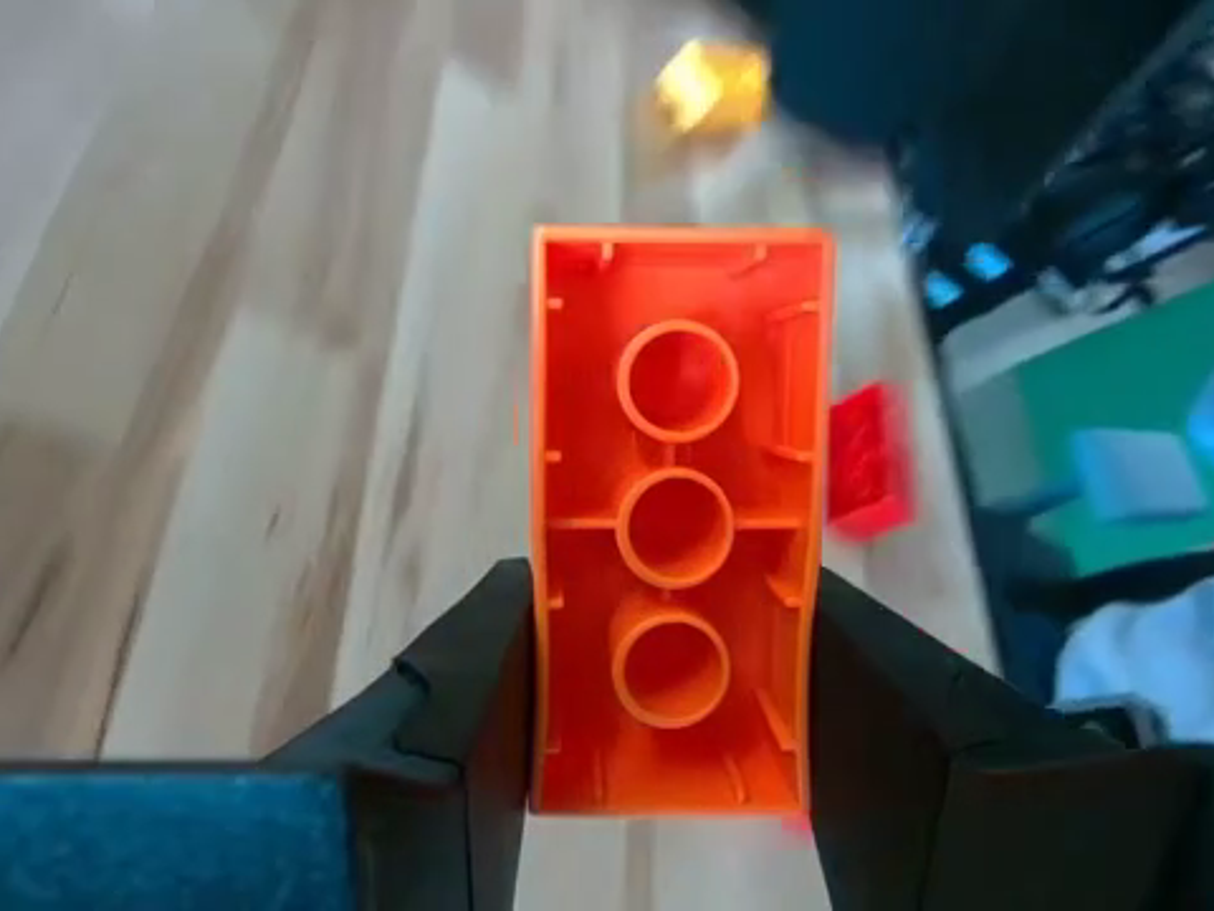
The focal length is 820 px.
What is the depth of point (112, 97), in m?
0.21
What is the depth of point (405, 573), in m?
0.21
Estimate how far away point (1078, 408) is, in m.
2.85
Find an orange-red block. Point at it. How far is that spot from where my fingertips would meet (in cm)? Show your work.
Where the fingertips would meet: at (661, 606), depth ≈ 11.0 cm
Orange-red block: at (684, 312), depth ≈ 8.8 cm
Ahead = object depth - fingertip depth = 8.8 - 11.0 = -2.2 cm
Right of the fingertips ≈ 0.0 cm
Down from the fingertips ≈ -3.5 cm
Total distance = √(ahead² + right² + down²) = √((-2.2)² + 0.0² + (-3.5)²) = 4.1 cm
